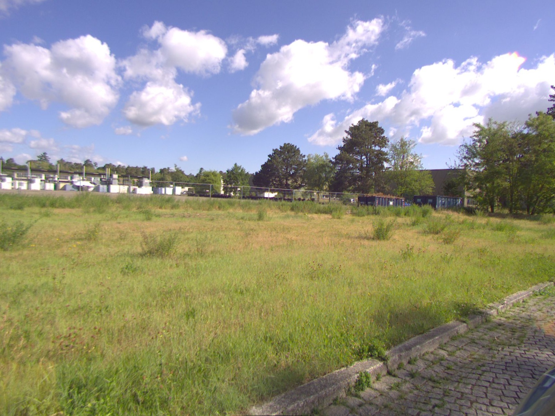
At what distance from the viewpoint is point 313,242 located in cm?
1076

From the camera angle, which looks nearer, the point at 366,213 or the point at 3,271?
the point at 3,271

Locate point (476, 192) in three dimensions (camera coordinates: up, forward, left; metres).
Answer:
(1.64, 38.85, -22.50)

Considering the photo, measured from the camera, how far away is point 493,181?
35592 millimetres

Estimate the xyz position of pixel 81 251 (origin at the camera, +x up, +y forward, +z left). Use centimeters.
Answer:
(-93, 766, 434)

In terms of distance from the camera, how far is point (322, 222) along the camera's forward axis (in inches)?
734

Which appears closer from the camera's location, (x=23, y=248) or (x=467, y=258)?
(x=23, y=248)

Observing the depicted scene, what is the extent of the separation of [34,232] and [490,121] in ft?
134

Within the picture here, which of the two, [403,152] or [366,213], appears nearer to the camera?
[366,213]

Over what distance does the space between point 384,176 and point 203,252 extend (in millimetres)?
67101

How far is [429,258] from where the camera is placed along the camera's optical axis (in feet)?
27.5

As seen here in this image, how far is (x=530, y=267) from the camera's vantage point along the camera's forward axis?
7.47 m

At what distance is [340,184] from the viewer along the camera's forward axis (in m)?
73.9

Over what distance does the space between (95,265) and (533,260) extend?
370 inches

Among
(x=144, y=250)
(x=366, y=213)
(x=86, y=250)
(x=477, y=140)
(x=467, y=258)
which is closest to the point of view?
(x=144, y=250)

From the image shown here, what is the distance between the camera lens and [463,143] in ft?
127

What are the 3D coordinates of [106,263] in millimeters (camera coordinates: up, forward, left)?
(-1049, 6716, 3322)

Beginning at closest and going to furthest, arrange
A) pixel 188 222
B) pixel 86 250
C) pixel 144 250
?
pixel 144 250 < pixel 86 250 < pixel 188 222

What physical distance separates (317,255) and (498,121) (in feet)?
118

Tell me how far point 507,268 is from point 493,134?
3536 centimetres

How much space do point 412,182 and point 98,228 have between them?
6870 centimetres

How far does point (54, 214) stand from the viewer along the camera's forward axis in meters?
15.5

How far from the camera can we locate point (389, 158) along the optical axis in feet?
250
